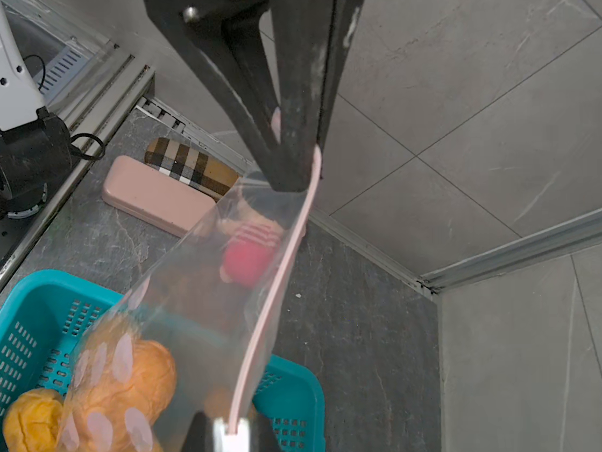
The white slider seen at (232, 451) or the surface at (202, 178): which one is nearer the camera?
The white slider seen at (232, 451) is closer.

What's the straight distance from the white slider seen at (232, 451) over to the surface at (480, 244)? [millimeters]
Approximately 785 millimetres.

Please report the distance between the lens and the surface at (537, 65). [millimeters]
Close to 521 millimetres.

